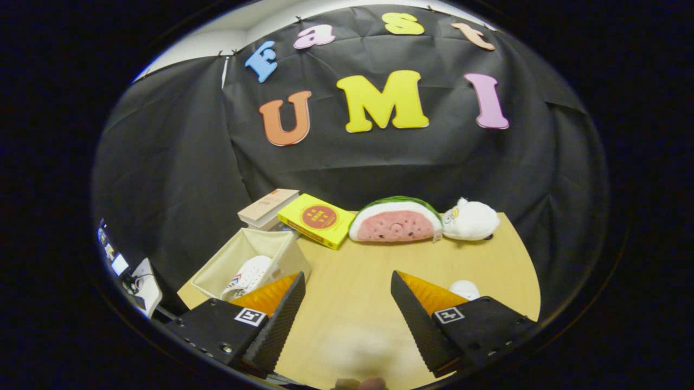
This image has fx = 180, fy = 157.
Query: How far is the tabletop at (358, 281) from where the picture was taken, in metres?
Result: 0.399
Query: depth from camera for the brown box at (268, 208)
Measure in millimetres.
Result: 650
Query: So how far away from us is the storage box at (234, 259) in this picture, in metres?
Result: 0.388
